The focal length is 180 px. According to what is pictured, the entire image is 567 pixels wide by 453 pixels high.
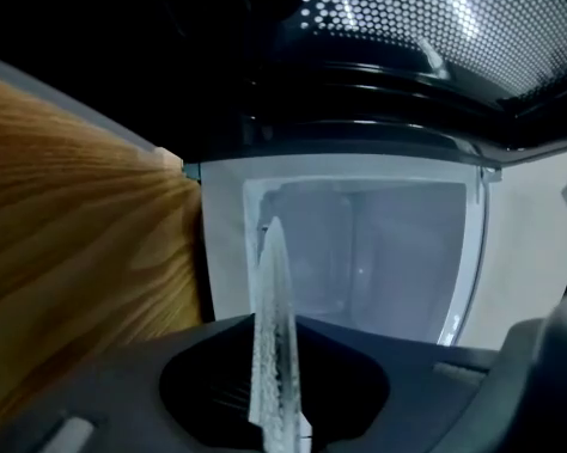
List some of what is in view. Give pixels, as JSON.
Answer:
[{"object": "clear glass turntable plate", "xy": [274, 332]}]

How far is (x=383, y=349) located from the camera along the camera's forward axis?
0.055 m

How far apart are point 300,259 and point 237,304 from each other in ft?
0.777

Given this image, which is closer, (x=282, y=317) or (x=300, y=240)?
(x=282, y=317)

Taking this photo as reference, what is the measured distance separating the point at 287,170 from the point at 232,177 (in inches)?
1.34

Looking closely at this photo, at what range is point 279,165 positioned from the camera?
4.22 inches

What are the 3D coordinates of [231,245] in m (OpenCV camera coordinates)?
(-0.032, 0.012, 0.108)

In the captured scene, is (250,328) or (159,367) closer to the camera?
(159,367)

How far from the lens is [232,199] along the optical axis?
104mm

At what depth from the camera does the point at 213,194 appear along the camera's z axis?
0.102 meters

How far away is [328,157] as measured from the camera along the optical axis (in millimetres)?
104

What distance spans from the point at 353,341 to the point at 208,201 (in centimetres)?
10.3

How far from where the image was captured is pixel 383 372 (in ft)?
0.146

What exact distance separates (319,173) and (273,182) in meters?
0.031

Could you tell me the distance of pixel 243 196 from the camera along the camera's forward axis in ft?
0.358

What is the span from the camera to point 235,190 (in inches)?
4.05

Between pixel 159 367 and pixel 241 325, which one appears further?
pixel 241 325

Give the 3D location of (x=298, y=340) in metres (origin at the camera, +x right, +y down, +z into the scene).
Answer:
(0.008, 0.058, 0.083)
